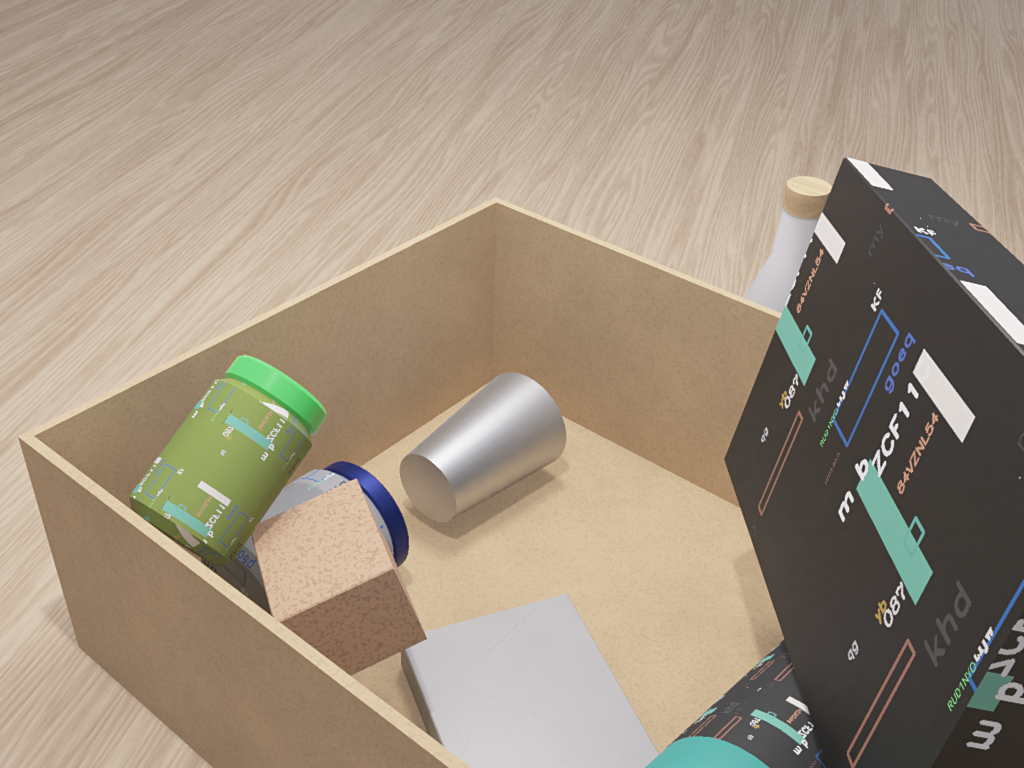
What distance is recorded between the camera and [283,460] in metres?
0.60

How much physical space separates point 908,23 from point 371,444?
1.33 meters

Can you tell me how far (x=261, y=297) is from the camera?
1.06 m

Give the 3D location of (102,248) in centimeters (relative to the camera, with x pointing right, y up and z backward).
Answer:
(-41.0, 13.6, -113.1)

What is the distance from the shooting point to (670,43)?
167.9 centimetres

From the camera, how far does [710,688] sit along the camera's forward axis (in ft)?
2.29

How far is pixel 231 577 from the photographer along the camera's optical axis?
2.234 ft

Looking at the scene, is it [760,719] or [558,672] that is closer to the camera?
[760,719]

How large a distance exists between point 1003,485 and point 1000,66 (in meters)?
1.44

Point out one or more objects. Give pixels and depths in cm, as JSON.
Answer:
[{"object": "jar", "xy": [229, 460], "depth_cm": 58.5}, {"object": "box", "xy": [336, 580], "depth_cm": 57.3}]

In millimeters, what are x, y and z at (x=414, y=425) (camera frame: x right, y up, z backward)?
(-77, -33, -897)

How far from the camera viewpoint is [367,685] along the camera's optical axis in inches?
27.30

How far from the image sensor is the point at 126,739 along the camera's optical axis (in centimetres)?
66.0

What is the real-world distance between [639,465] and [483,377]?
0.521 ft

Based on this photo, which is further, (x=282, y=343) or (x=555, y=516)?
(x=555, y=516)

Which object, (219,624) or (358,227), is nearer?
(219,624)

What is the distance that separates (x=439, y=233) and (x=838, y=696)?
45.8 cm

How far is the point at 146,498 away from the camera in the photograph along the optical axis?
0.58 m
